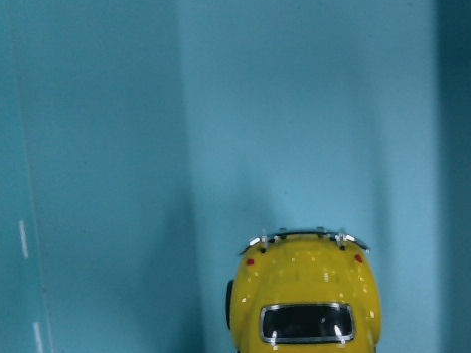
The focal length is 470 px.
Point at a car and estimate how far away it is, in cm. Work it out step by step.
Pixel: (304, 307)
Opposite edges: (236, 347), (374, 347)
Size in the image = 374 - 236 = 138 px
True size ≈ 4.1 cm
Distance = focal length × true size / size in the image = 470 × 4.1 / 138 = 14.0 cm
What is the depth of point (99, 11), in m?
0.17
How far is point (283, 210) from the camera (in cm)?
18.3
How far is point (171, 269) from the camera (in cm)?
18.6
